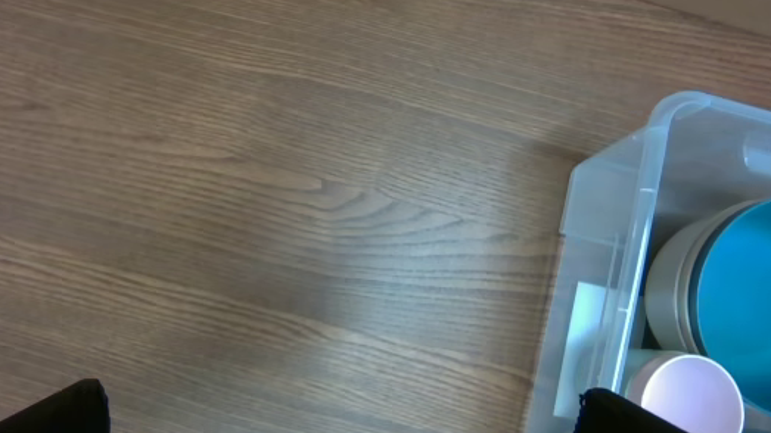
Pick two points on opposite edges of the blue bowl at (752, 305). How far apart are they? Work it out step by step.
Physical size ~ 16.0 cm
Edge pixels: (753, 206), (753, 404)
Size in pixels = 404 - 206 = 198 px
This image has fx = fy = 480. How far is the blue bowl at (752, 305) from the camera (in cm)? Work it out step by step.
Depth = focal length * physical size / size in pixels = 480 * 16.0 / 198 = 38.8 cm
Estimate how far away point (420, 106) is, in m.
0.444
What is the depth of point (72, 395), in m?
0.084
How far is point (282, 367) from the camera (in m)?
0.423
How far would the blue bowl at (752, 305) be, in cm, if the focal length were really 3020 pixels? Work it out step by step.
Depth = focal length * physical size / size in pixels = 3020 * 16.0 / 198 = 244.0 cm
